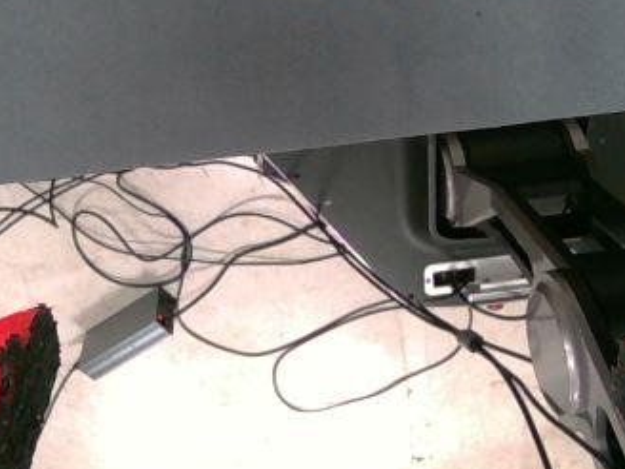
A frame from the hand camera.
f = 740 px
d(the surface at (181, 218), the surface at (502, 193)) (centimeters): 68.5
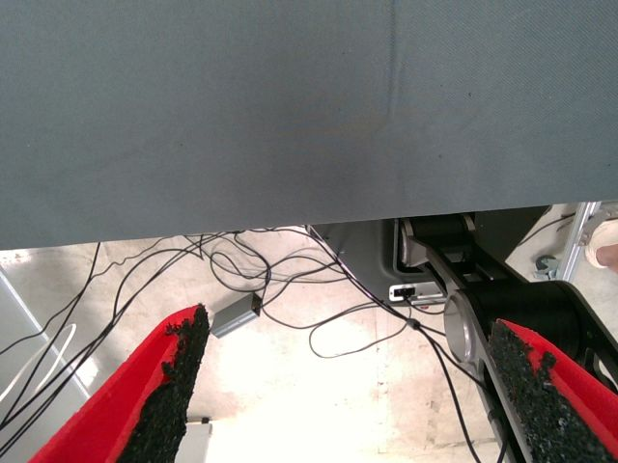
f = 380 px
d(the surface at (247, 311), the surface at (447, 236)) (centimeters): 82.2
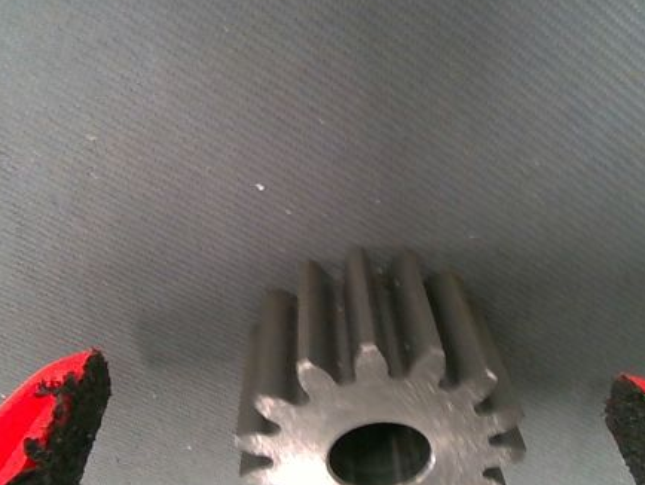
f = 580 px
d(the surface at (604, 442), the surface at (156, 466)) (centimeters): 9.3
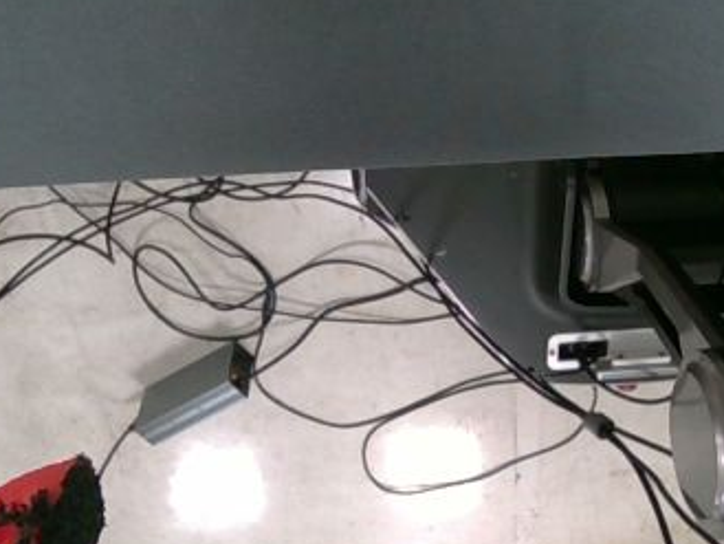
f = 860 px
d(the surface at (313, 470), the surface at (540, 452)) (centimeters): 42.0
